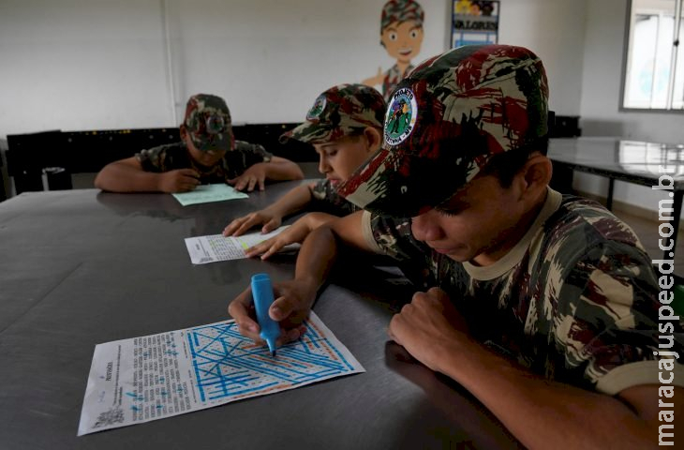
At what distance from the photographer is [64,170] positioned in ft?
9.55

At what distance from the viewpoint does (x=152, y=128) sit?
11.6 ft

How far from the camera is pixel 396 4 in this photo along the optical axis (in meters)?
3.83

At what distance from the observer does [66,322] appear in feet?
2.42

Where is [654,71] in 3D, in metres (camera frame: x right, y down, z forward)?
(2.36, -1.16, 3.67)

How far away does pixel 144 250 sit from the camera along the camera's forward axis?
3.68 feet

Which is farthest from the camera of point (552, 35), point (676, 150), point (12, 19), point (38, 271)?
point (552, 35)

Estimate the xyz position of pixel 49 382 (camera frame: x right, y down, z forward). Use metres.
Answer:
(-0.34, 0.18, 0.57)

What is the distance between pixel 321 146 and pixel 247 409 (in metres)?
0.84

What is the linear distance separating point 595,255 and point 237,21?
11.9 ft

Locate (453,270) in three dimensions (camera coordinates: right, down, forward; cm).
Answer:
(18, 7, 77)

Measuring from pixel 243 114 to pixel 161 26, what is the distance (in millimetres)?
827

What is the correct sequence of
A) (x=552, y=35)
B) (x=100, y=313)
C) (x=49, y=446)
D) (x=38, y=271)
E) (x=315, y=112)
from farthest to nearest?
(x=552, y=35) > (x=315, y=112) > (x=38, y=271) > (x=100, y=313) > (x=49, y=446)

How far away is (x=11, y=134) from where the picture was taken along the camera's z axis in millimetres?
3410

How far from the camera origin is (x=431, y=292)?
26.8 inches

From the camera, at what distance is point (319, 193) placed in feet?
5.05

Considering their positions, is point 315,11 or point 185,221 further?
point 315,11

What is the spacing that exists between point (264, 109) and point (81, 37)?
1353mm

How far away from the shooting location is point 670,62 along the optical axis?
3438mm

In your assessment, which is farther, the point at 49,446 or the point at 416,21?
the point at 416,21

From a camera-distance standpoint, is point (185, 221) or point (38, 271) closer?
point (38, 271)

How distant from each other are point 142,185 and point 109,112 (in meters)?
2.05

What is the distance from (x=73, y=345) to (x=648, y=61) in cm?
434
